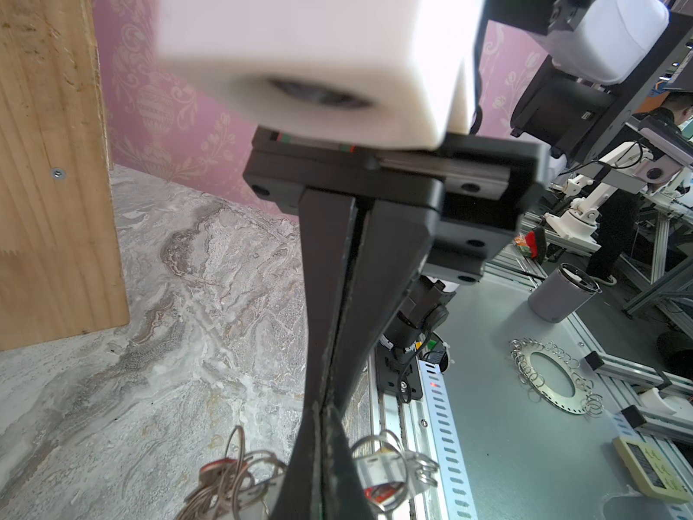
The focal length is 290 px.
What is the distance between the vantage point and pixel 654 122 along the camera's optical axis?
0.518 meters

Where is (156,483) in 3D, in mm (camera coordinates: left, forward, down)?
(185, 271, 203)

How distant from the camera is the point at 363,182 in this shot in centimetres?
9.6

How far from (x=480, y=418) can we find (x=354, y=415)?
0.208 metres

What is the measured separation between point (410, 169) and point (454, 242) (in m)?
0.042

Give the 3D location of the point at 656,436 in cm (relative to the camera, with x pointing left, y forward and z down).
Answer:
(-55.3, 57.9, 29.6)

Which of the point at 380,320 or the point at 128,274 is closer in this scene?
the point at 380,320

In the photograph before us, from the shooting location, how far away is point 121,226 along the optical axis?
0.477 meters

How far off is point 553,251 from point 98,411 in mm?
1384

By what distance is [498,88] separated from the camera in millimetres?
587

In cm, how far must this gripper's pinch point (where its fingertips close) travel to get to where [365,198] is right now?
7.0

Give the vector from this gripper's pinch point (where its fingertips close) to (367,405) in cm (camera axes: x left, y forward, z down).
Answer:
(-3.7, 31.8, 13.9)

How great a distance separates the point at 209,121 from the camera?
61.0 cm

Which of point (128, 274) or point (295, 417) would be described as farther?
point (128, 274)

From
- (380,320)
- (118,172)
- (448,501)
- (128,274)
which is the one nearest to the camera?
(380,320)

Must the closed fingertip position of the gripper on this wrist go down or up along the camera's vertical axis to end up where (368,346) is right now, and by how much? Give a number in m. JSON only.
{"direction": "up", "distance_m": 0.023}

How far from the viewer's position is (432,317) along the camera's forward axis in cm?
41.4

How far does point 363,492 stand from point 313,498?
0.035 ft

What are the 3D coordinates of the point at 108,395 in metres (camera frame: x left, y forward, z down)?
(0.265, 0.304, 0.141)

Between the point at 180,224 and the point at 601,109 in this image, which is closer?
the point at 601,109

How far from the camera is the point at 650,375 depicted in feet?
2.233

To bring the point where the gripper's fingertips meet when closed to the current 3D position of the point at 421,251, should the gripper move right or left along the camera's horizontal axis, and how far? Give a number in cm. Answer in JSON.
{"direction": "right", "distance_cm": 3.1}

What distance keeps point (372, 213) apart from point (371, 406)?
38.2 centimetres

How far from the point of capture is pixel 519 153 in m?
0.092

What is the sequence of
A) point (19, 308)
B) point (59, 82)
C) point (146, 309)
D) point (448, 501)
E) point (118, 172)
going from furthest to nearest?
point (118, 172)
point (146, 309)
point (448, 501)
point (19, 308)
point (59, 82)

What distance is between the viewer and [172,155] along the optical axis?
0.650 meters
